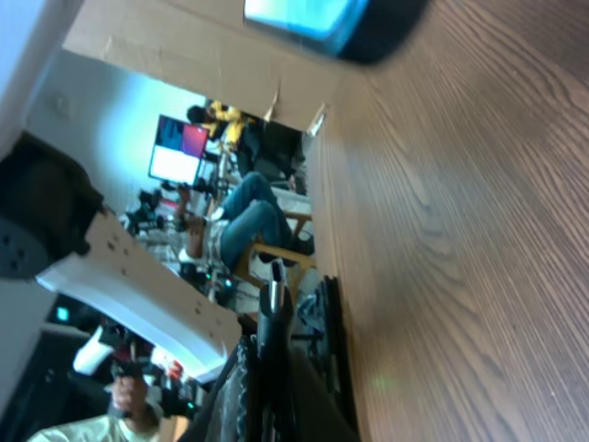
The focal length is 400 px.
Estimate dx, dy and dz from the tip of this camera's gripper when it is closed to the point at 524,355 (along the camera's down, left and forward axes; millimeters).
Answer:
(55, -156, 174)

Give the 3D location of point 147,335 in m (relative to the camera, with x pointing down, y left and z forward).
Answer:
(0.105, 0.134, 0.360)

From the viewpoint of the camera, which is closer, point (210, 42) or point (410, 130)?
point (410, 130)

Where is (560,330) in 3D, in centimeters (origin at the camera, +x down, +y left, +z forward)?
(6.8, -16.5, 25.1)

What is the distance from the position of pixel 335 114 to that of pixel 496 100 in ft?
1.410

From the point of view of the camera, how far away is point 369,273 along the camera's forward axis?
1.601 ft

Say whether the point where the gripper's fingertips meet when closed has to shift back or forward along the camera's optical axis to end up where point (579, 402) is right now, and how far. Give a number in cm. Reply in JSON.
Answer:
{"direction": "forward", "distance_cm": 13.4}

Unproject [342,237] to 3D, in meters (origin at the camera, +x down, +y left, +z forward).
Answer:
(0.024, -0.071, 0.588)

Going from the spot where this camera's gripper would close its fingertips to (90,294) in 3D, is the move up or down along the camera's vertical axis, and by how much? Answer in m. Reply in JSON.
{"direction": "down", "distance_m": 0.025}

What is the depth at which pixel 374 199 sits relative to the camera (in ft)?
1.731

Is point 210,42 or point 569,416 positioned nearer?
point 569,416

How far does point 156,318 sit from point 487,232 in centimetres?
29.1

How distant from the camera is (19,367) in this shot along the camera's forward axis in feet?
11.173

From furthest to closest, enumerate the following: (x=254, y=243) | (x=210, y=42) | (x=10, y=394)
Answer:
(x=10, y=394) > (x=254, y=243) > (x=210, y=42)

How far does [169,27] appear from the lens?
0.733 meters

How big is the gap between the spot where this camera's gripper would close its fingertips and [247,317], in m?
0.359

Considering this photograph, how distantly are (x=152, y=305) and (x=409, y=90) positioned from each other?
0.403 meters

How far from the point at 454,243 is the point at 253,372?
12.67 inches

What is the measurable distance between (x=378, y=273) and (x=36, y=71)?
379mm

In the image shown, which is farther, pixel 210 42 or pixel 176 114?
pixel 176 114

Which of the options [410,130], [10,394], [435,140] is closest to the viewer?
[435,140]

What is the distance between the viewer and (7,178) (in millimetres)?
260

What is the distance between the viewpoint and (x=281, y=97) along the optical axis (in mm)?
826

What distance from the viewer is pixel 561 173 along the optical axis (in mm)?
279

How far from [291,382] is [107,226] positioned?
29.6cm

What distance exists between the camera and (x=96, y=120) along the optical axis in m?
3.502

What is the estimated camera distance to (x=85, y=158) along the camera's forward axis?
11.518 feet
